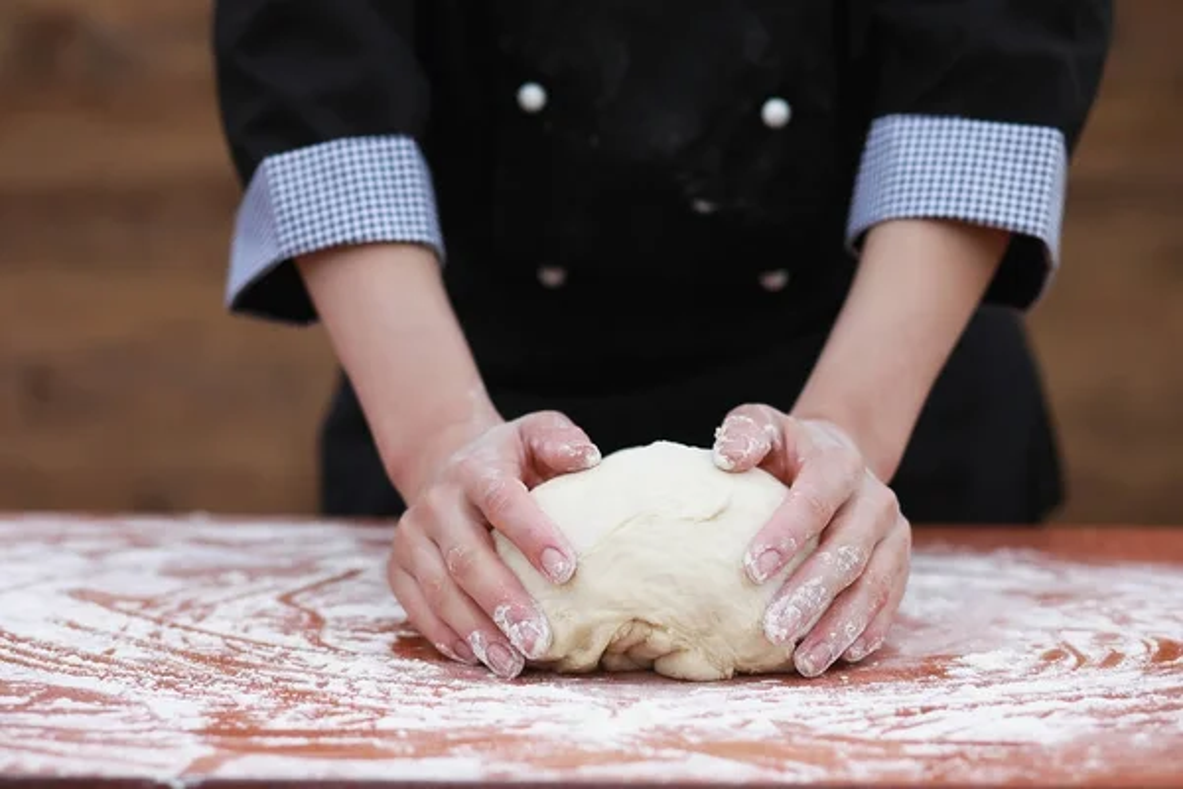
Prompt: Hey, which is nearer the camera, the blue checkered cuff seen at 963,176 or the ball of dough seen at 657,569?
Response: ball of dough

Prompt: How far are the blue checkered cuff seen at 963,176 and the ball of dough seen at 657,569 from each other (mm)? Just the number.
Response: 277

